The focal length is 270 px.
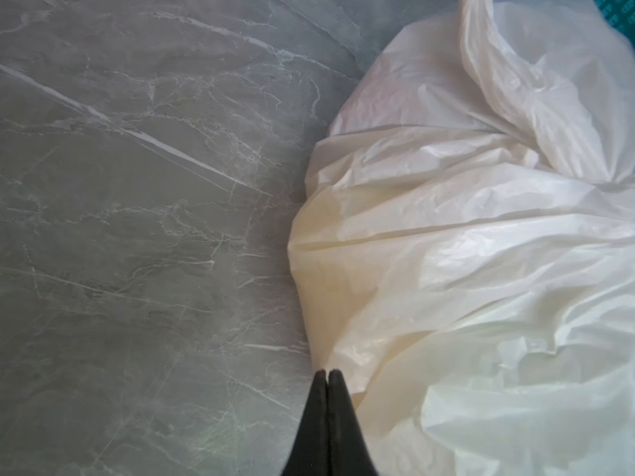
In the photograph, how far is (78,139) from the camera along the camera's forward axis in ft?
0.749

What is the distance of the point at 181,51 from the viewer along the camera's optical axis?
251 mm

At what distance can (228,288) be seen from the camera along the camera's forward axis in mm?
215

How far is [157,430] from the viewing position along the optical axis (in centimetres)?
19.4

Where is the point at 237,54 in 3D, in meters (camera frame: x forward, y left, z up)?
(0.256, 0.076, 0.164)

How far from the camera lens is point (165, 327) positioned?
0.207 meters

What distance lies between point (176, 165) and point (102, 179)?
0.056m

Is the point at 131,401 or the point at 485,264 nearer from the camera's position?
the point at 485,264

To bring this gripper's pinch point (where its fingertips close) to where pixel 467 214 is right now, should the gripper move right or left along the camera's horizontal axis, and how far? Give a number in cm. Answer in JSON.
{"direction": "right", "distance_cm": 5.7}

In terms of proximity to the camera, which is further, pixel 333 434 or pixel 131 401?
pixel 131 401

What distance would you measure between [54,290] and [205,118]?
0.551 feet

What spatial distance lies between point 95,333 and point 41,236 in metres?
0.082

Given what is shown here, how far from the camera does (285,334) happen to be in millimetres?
212

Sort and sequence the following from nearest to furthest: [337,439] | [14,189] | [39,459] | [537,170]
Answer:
[337,439]
[537,170]
[39,459]
[14,189]

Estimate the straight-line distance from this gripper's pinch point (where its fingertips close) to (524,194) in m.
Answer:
0.103

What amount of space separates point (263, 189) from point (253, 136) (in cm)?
4.8

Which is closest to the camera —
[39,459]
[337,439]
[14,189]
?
[337,439]

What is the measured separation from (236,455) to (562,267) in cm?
22.5

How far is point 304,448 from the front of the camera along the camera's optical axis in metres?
0.068

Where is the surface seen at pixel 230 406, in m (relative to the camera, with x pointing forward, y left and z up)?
(0.200, 0.063, -0.115)

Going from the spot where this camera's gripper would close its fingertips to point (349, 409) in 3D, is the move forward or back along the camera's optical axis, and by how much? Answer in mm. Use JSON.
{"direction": "back", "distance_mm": 18}

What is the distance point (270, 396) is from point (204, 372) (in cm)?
5.1

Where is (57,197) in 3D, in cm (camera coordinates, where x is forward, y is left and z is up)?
(21.8, 20.2, 3.0)

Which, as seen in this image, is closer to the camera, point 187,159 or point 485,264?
point 485,264

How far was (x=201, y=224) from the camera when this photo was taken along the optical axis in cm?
22.3

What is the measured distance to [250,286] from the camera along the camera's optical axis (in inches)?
8.54

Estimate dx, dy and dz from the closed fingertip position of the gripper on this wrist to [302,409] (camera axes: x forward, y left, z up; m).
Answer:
(0.107, 0.015, -0.071)
